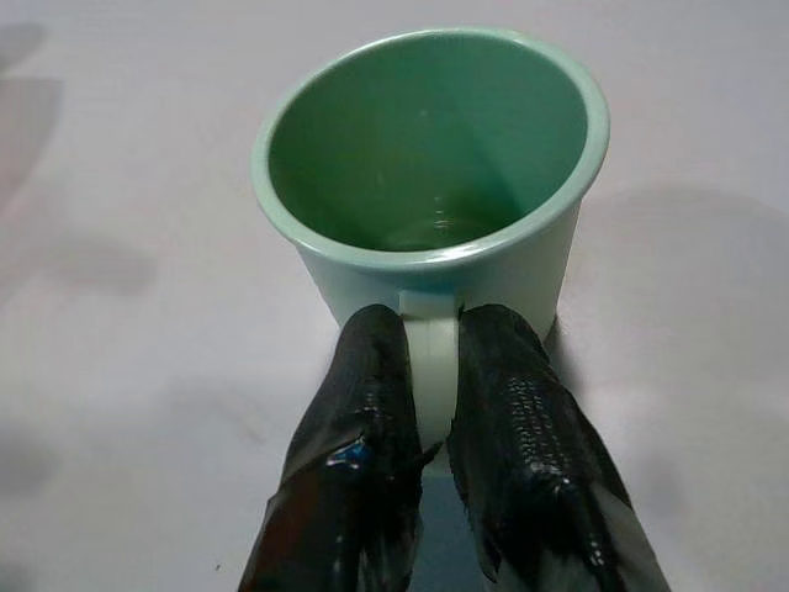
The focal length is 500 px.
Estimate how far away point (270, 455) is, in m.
0.172
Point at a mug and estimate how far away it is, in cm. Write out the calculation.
Pixel: (425, 169)
Edge pixels: (362, 48), (550, 325)
Apparent span = sqrt((550 - 362)**2 + (325 - 48)**2) = 335 px
Real span ~ 10.1 cm
Depth = focal length * real span / apparent span = 500 * 10.1 / 335 = 15.1 cm
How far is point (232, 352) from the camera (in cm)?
19.6
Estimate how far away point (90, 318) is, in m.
0.217
